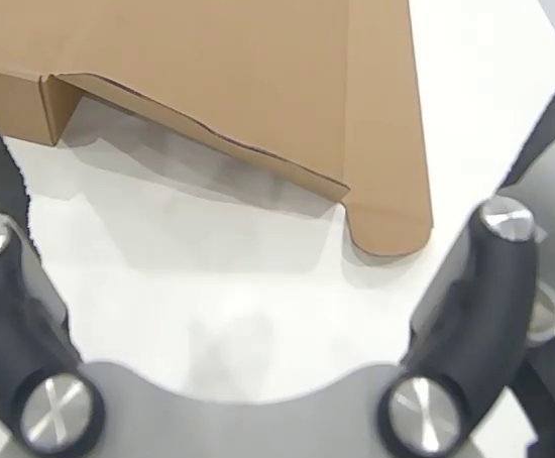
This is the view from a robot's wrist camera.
I'm trying to figure out how much farther back pixel (443, 228) is than pixel (294, 364). Any idea?
Answer:
6.0 centimetres
Find the distance between pixel (306, 411) and the camera.
Answer:
6.8 centimetres
Give the depth of pixel (181, 346) relative to the camera.
Answer:
28.1 centimetres
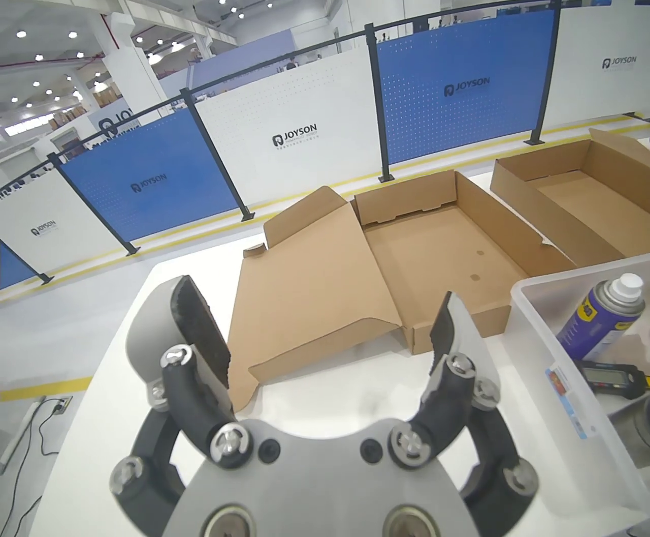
I'm trying to figure out how much farther back pixel (144, 254) is than pixel (190, 450). Any idea?
Answer:
236.4 centimetres
Find the distance between pixel (277, 123) and the camera.
Answer:
204.8 centimetres
Give the depth of pixel (99, 153) relative to the camera.
Answer:
206.4 centimetres
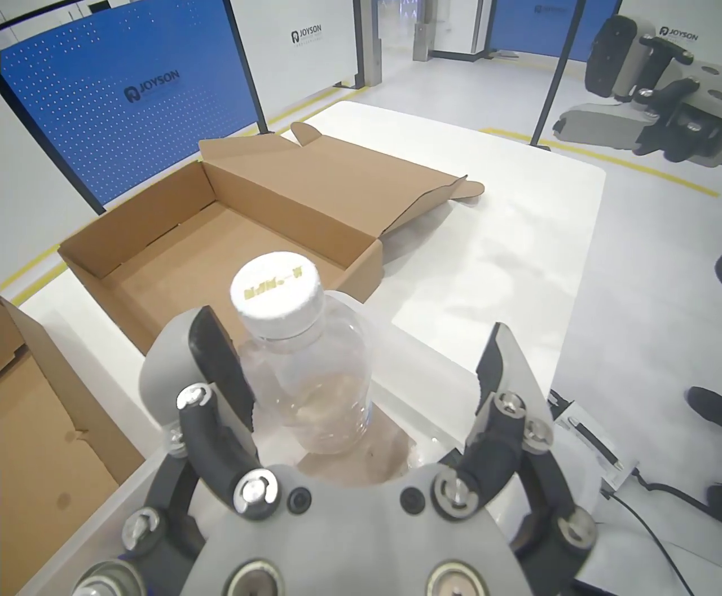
I'm trying to figure out how much farther back pixel (365, 30) is than pixel (610, 249). Any idea?
Answer:
119.6 centimetres
Find the distance between pixel (637, 354) and the camera.
Answer:
97.2 centimetres
Give the depth of pixel (440, 32) relative to the camera.
Answer:
310.9 centimetres
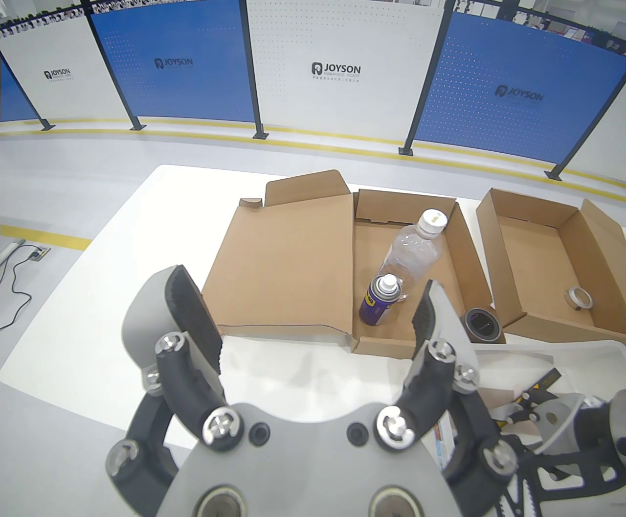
I'm trying to figure out how much farther back pixel (326, 161) is than pixel (223, 367). Any idea?
Answer:
179.8 centimetres
Find the distance between pixel (483, 91) and the camera.
Answer:
176.3 centimetres
Give the depth of pixel (319, 94) relative to the camera.
Answer:
204.2 centimetres
